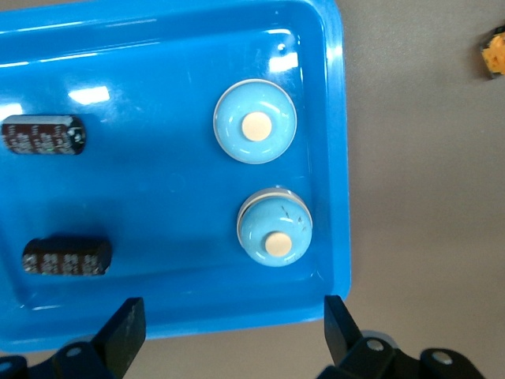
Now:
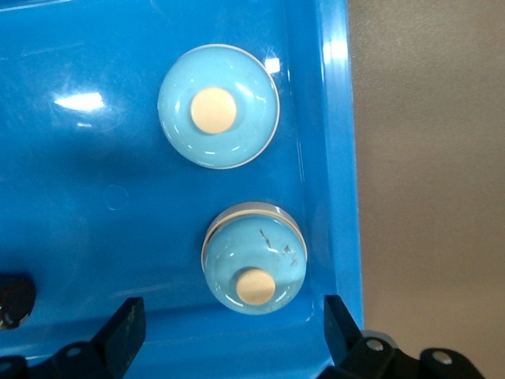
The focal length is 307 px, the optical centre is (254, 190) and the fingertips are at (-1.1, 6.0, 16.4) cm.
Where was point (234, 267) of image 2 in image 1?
[263, 231]
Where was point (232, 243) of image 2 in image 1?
[262, 215]
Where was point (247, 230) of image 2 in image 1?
[272, 206]
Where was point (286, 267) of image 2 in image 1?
[299, 231]
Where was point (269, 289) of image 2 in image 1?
[287, 246]
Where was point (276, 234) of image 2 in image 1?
[292, 209]
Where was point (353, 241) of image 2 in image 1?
[345, 214]
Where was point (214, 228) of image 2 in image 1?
[247, 205]
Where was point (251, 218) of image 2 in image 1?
[274, 198]
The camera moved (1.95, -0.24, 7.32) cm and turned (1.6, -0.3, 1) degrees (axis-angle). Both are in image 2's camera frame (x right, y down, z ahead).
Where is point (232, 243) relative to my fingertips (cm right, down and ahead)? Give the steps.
Same point in image 1: (262, 215)
Lens distortion: small
Without the rotation = (262, 215) rotated by (-1.6, 0.3, -1) degrees = (264, 223)
Disparity in x = 264 - 232 = 32 px
Pixels from centre = 264 - 254 = 10 px
Depth = (focal length * move right - pixels from centre * move ahead) / disparity = (307 * 1.95 - 10 * 7.32) / 32 = (598.65 - 73.2) / 32 = 525.45 / 32 = 16.4 cm
Right of the camera = (x - centre x) * depth / focal length = (232 - 254) * 16.4 / 307 = -1.2 cm
Down from the camera = (y - centre y) * depth / focal length = (243 - 190) * 16.4 / 307 = 2.8 cm
Offset = (right, down, depth) - fingertips = (-1.2, 2.8, 16.4) - (-1.1, 6.0, 16.4) = (-0.1, -3.2, 0.0) cm
Is that point where the fingertips would close? no
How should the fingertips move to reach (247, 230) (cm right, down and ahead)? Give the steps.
Same point in image 1: (272, 206)
Lens distortion: small
Without the rotation = (272, 206) rotated by (-1.6, 0.3, -1) degrees = (274, 214)
Disparity in x = 274 - 247 = 27 px
Pixels from centre = 274 - 254 = 20 px
Depth = (focal length * move right - pixels from centre * move ahead) / disparity = (307 * 1.95 - 20 * 7.32) / 27 = (598.65 - 146.4) / 27 = 452.25 / 27 = 16.8 cm
Right of the camera = (x - centre x) * depth / focal length = (247 - 254) * 16.8 / 307 = -0.4 cm
Down from the camera = (y - centre y) * depth / focal length = (230 - 190) * 16.8 / 307 = 2.2 cm
Offset = (right, down, depth) - fingertips = (-0.4, 2.2, 16.8) - (-1.1, 6.0, 16.4) = (0.7, -3.8, 0.4) cm
Is that point where the fingertips would close? no
